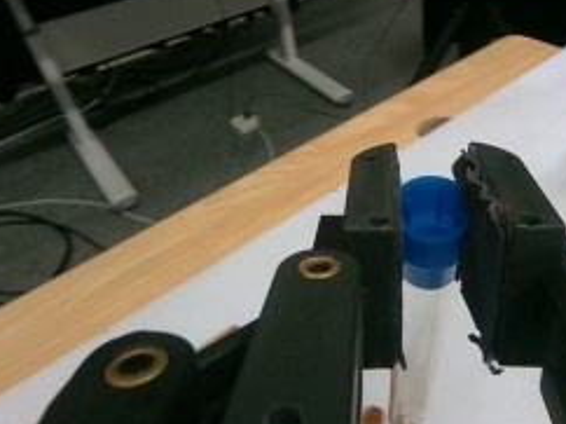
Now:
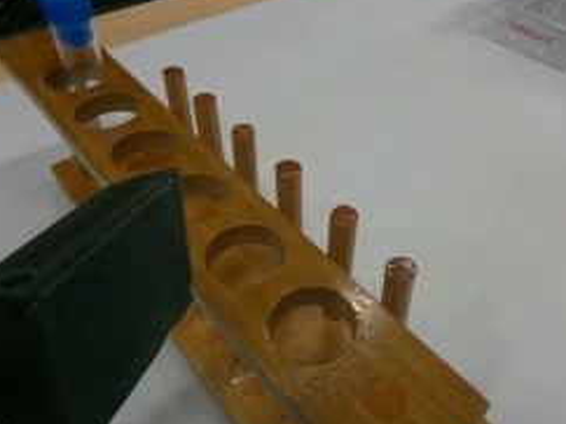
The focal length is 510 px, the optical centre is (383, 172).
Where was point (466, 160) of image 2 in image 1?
out of view
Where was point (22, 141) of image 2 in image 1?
hidden
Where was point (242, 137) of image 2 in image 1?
out of view
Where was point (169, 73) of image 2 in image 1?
hidden
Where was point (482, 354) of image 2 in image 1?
out of view
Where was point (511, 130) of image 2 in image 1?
out of view
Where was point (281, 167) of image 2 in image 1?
out of view
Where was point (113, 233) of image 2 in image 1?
on the gripper
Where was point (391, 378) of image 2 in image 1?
out of view
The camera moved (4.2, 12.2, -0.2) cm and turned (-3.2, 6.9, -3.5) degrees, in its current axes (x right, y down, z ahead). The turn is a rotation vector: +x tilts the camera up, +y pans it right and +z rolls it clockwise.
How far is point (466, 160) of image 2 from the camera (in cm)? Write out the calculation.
Same point in image 1: out of view, so can't triangulate
Estimated depth ~ 31.8 cm
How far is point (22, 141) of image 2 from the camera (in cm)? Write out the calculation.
Same point in image 1: hidden, so can't triangulate
Estimated depth ~ 29.8 cm
